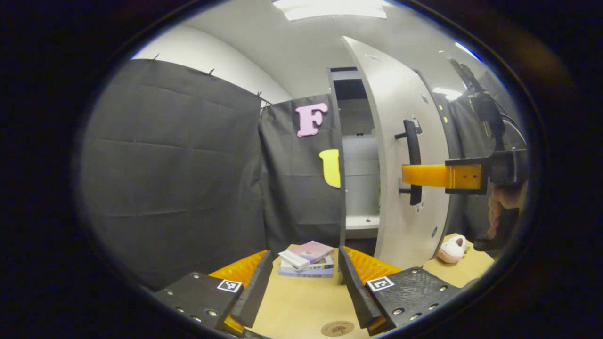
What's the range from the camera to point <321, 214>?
Point <321, 214> sits about 1160 mm away.
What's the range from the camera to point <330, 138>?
Point <330, 138> sits about 1245 mm away.
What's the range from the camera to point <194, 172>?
Point <194, 172> sits about 793 mm away.
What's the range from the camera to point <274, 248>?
Point <274, 248> sits about 1222 mm away.
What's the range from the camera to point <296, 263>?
Point <296, 263> sits about 611 mm away.
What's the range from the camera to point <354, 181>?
Point <354, 181> sits about 744 mm away.
